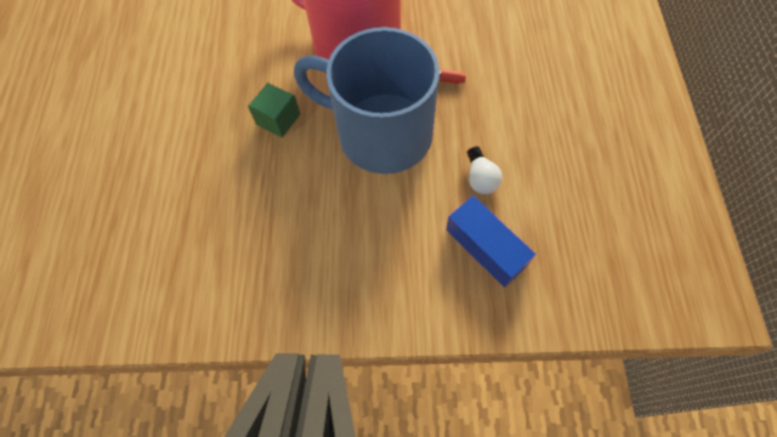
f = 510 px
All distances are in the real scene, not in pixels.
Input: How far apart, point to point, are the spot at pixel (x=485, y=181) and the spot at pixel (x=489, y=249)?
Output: about 0.06 m
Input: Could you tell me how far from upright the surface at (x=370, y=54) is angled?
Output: about 0 deg
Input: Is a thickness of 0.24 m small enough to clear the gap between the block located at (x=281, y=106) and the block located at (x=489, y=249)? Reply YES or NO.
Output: NO
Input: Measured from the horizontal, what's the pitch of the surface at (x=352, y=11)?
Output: about 90 deg
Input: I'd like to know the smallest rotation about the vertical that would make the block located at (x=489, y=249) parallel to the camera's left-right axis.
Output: about 49 deg
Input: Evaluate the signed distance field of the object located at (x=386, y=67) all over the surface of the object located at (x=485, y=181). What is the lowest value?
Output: about 0.03 m
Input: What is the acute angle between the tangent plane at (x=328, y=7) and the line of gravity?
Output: about 0 deg
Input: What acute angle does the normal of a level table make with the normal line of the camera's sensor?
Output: about 24 deg
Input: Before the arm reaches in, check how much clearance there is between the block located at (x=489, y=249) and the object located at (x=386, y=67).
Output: about 0.06 m
